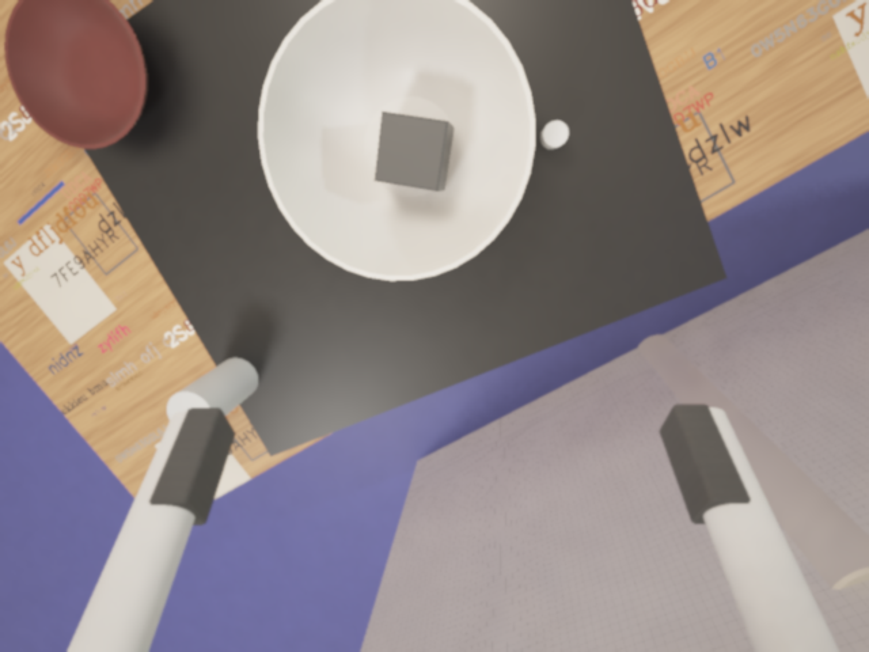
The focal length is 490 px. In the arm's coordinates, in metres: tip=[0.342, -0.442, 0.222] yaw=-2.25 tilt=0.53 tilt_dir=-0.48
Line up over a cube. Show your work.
Cube: pixel (413, 151)
Spot straight below the gripper: (484, 251)
Gap right in the image ~ -0.048 m
Gap up in the image ~ 0.076 m
Image right, in the arm's axes = (cos(yaw), sin(yaw)) = (cos(-2.25), sin(-2.25)) = (-0.628, -0.778)
Image up, in the arm's axes = (-sin(yaw), cos(yaw)) = (0.778, -0.628)
Move = gap right * image right + gap up * image up = -0.048 * (-0.628, -0.778) + 0.076 * (0.778, -0.628) = (0.089, -0.010) m
Target = tip + move = (0.342, -0.442) + (0.089, -0.010) = (0.431, -0.452) m
Length of the move = sqrt(0.089**2 + (-0.010)**2) = 0.090 m
Lined up before the move (within 0.02 m)? 0.090 >= 0.02, so no
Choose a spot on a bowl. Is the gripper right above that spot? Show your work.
Bowl: pixel (341, 128)
Spot straight below the gripper: (484, 251)
Gap right in the image ~ -0.111 m
Gap up in the image ~ 0.096 m
Image right, in the arm's axes = (cos(yaw), sin(yaw)) = (cos(-2.25), sin(-2.25)) = (-0.628, -0.778)
Image up, in the arm's axes = (-sin(yaw), cos(yaw)) = (0.778, -0.628)
Move = gap right * image right + gap up * image up = -0.111 * (-0.628, -0.778) + 0.096 * (0.778, -0.628) = (0.144, 0.026) m
Target = tip + move = (0.342, -0.442) + (0.144, 0.026) = (0.486, -0.416) m
Length of the move = sqrt(0.144**2 + 0.026**2) = 0.146 m
Lined up (within 0.02 m)? 0.146 >= 0.02, so no
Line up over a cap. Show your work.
Cap: pixel (554, 135)
Spot straight below the gripper: (484, 251)
Gap right in the image ~ 0.049 m
Gap up in the image ~ 0.086 m
Image right, in the arm's axes = (cos(yaw), sin(yaw)) = (cos(-2.25), sin(-2.25)) = (-0.628, -0.778)
Image up, in the arm's axes = (-sin(yaw), cos(yaw)) = (0.778, -0.628)
Move = gap right * image right + gap up * image up = 0.049 * (-0.628, -0.778) + 0.086 * (0.778, -0.628) = (0.036, -0.092) m
Target = tip + move = (0.342, -0.442) + (0.036, -0.092) = (0.378, -0.534) m
Length of the move = sqrt(0.036**2 + (-0.092)**2) = 0.099 m
Lined up before the move (within 0.02 m)? 0.099 >= 0.02, so no
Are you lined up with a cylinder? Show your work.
Cylinder: pixel (217, 389)
Spot straight below the gripper: (484, 251)
Gap right in the image ~ -0.218 m
Gap up in the image ~ -0.106 m
Image right, in the arm's axes = (cos(yaw), sin(yaw)) = (cos(-2.25), sin(-2.25)) = (-0.628, -0.778)
Image up, in the arm's axes = (-sin(yaw), cos(yaw)) = (0.778, -0.628)
Move = gap right * image right + gap up * image up = -0.218 * (-0.628, -0.778) + (-0.106) * (0.778, -0.628) = (0.054, 0.236) m
Target = tip + move = (0.342, -0.442) + (0.054, 0.236) = (0.396, -0.206) m
Length of the move = sqrt(0.054**2 + 0.236**2) = 0.242 m
Lined up (within 0.02 m)? 0.242 >= 0.02, so no
